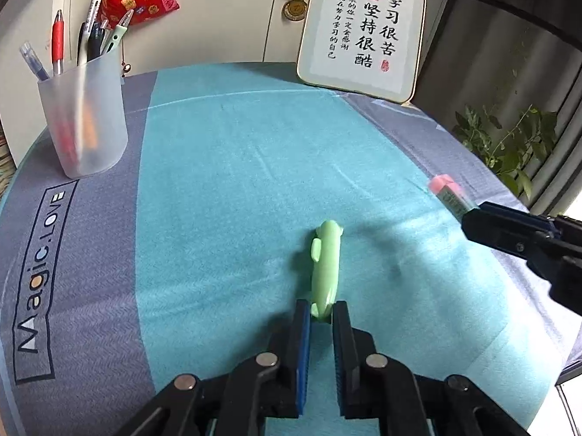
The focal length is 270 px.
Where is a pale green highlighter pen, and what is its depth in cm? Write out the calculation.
Position in the image: (325, 268)
Endpoints: (312, 269), (339, 271)
Span in the image = sqrt((339 - 312)**2 + (271 - 269)**2) = 27 px
Real span ~ 1.4 cm
Depth = focal length * real span / span in the image = 270 * 1.4 / 27 = 14.0 cm
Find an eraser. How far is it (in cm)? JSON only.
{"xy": [448, 192], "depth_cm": 14.5}
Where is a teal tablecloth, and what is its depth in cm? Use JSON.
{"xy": [236, 153], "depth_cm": 20.0}
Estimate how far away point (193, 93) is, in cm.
26.5
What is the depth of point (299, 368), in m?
0.08
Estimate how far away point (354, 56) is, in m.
0.33
